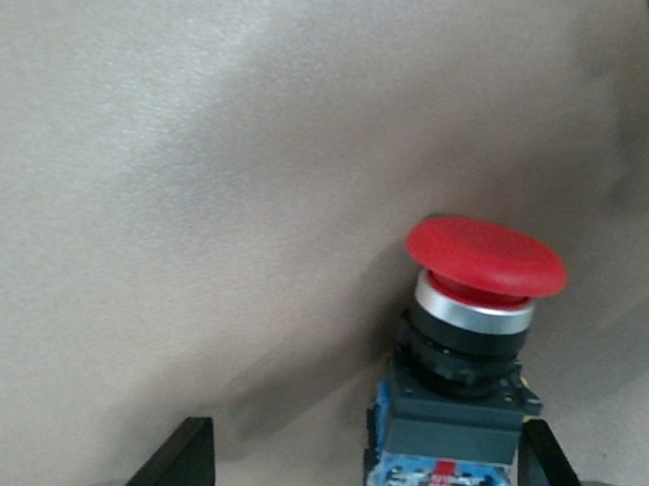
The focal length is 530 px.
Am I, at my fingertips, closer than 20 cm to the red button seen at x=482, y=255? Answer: yes
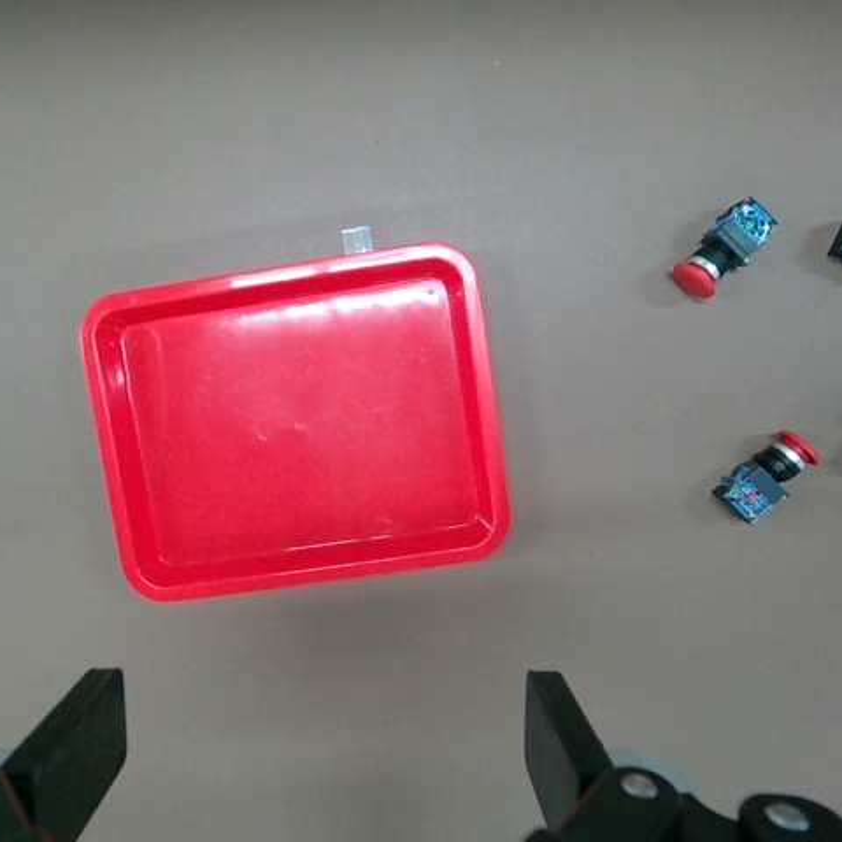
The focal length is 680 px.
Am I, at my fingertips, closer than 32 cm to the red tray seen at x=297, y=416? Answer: no
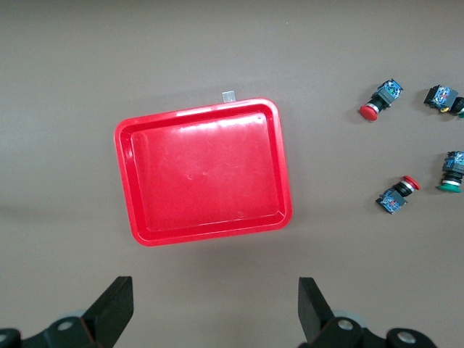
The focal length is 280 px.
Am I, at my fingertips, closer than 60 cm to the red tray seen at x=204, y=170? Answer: yes
